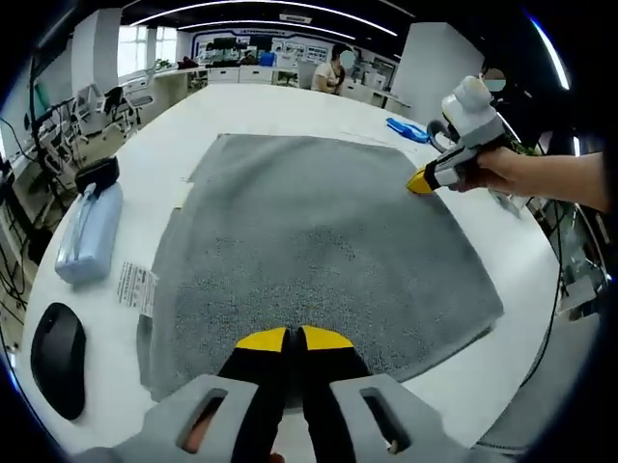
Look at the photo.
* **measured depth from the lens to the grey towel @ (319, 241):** 7.2 inches
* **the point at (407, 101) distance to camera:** 100.7 inches
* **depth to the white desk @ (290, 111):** 18.1 inches
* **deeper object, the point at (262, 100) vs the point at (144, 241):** The point at (262, 100)
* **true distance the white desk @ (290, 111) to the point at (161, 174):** 14.9 inches
